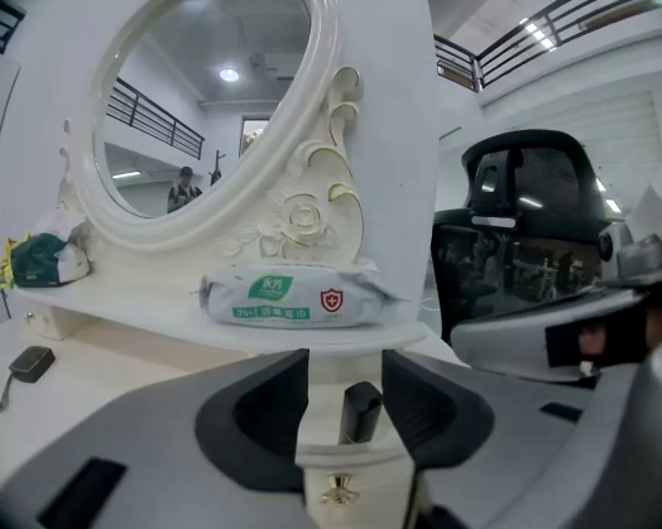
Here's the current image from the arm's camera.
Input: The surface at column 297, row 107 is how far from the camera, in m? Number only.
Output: 0.205
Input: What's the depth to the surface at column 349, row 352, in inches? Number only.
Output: 6.1
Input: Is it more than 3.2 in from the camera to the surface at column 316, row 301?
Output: yep
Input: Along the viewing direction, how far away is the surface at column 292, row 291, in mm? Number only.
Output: 156
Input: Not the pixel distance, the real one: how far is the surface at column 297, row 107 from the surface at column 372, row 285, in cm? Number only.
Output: 24.1
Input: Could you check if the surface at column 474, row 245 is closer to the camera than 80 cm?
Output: yep
